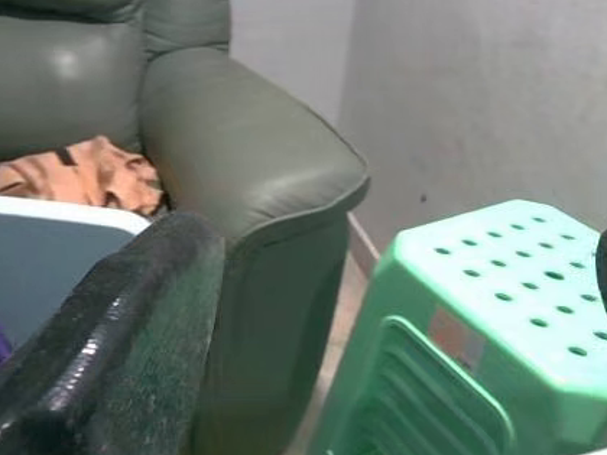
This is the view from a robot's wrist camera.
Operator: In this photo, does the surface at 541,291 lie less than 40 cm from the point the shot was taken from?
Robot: Nope
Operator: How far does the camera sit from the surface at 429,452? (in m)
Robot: About 0.586 m.
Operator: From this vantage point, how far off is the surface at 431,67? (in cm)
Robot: It's about 111.5 cm away.
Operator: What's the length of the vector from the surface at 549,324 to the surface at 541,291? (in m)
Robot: About 0.047 m.
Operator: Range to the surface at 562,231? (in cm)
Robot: Around 65.0 cm.
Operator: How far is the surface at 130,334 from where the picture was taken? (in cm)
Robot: The camera is 6.8 cm from the surface at 130,334.
